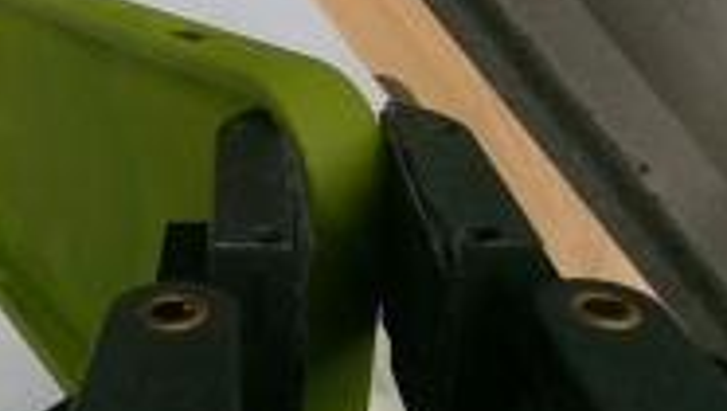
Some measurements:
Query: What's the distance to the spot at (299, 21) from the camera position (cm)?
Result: 47 cm
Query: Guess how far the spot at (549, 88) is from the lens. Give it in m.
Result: 1.56 m
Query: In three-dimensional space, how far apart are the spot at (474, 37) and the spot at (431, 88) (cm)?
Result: 102 cm
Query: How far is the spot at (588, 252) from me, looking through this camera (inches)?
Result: 21 in
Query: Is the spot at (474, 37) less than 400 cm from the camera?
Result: yes
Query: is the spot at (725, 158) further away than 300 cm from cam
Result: no
